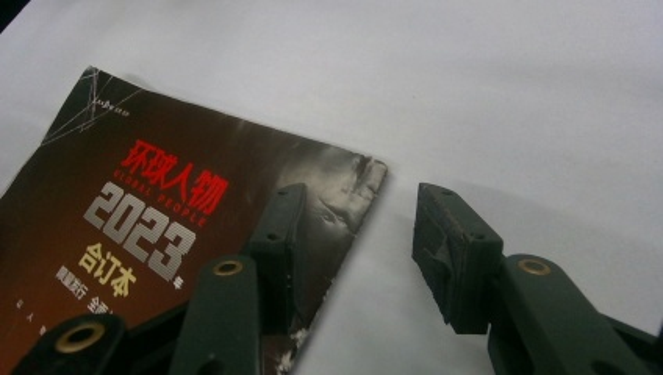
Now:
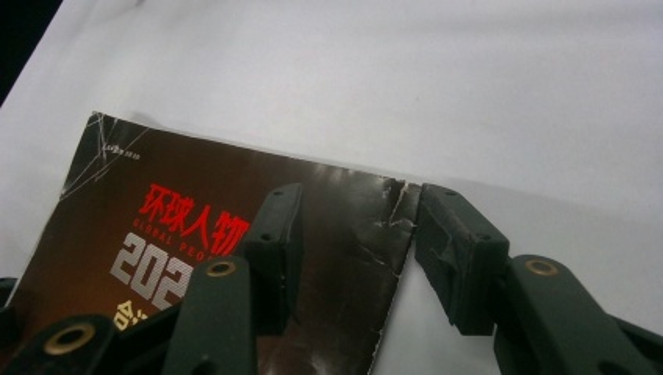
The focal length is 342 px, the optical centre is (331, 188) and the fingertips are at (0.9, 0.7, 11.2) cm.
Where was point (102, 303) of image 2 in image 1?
[72, 245]
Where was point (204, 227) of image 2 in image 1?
[184, 182]
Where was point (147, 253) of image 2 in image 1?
[124, 202]
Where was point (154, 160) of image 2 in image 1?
[142, 118]
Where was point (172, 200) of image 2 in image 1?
[156, 156]
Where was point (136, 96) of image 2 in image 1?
[136, 59]
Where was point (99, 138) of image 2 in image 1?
[91, 91]
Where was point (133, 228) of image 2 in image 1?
[113, 178]
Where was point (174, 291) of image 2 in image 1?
[147, 237]
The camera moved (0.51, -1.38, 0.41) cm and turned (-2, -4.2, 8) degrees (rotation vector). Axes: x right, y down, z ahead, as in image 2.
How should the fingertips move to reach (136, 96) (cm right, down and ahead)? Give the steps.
Match in image 1: (136, 59)
Lens distortion: small
With the camera's turn undone = (136, 59) rotated by (2, 4.2, -8) degrees = (150, 77)
Shift in y = 77 - 96 = -19 px
Pixels from centre = 77 - 188 = -111 px
Depth = (focal length * move down - pixels from centre * move ahead) / shift = (342 * (-1.38) - (-111) * 0.41) / (-19) = (-471.96 - (-45.51)) / (-19) = -426.45 / (-19) = 22.4 cm
Right of the camera = (x - centre x) * depth / focal length = (136 - 331) * 22.4 / 342 = -12.8 cm
Down from the camera = (y - centre y) * depth / focal length = (96 - 188) * 22.4 / 342 = -6.0 cm
From the fingertips = (right, down, depth) - fingertips = (-12.8, -6.0, 22.4) - (0.9, 0.7, 11.2) = (-13.7, -6.7, 11.2) cm
Between the fingers? no
